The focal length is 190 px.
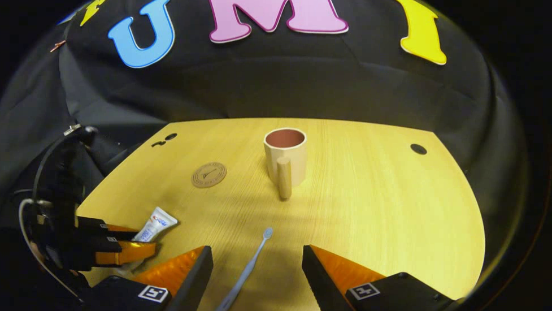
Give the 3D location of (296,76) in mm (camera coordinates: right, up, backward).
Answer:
(63, 253, -470)

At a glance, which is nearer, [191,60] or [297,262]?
[297,262]

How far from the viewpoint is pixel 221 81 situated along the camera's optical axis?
515mm

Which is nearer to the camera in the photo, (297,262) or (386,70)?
(297,262)

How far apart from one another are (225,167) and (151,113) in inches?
21.74

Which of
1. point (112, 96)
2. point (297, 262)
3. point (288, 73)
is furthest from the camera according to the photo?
point (112, 96)

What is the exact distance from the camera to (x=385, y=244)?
0.719 feet

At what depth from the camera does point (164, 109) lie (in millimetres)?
640

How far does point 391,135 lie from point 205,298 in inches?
24.66

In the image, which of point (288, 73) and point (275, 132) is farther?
point (288, 73)

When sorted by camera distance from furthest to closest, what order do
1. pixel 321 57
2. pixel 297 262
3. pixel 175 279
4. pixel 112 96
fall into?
pixel 112 96 → pixel 321 57 → pixel 297 262 → pixel 175 279

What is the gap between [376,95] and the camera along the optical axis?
1.485ft

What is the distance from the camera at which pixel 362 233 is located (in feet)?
0.80

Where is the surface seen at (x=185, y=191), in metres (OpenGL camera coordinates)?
(-0.205, -0.092, -0.368)

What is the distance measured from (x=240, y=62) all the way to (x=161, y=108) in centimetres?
42.7

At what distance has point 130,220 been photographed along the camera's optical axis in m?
0.29

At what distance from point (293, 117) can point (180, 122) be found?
1.648ft

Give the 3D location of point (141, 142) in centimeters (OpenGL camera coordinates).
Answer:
(-67.6, 9.2, -74.1)

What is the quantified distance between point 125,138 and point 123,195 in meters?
0.52

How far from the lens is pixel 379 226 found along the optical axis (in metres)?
0.25

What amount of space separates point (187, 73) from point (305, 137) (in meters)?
0.46

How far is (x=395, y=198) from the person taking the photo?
0.29 meters

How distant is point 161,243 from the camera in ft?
0.82
